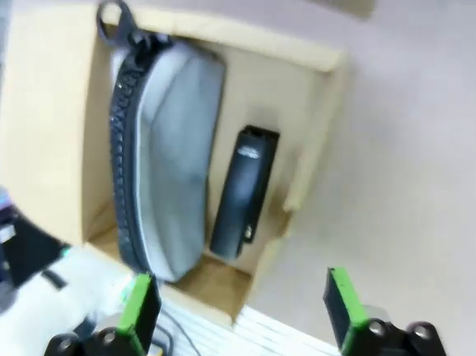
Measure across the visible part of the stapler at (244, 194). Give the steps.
Actual size ≈ 3.5 cm
Edge pixels: (223, 189), (264, 199)
Apparent size = √((264 − 223)² + (199 − 189)²) = 42 px
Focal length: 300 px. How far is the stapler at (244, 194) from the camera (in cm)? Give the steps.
Distance = focal length × actual size / apparent size = 300 × 3.5 / 42 = 25.0 cm
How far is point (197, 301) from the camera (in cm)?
27.0
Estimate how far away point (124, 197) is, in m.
0.208
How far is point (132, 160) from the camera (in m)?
0.198
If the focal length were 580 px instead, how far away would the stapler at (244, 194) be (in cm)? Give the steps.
Distance = focal length × actual size / apparent size = 580 × 3.5 / 42 = 48.3 cm
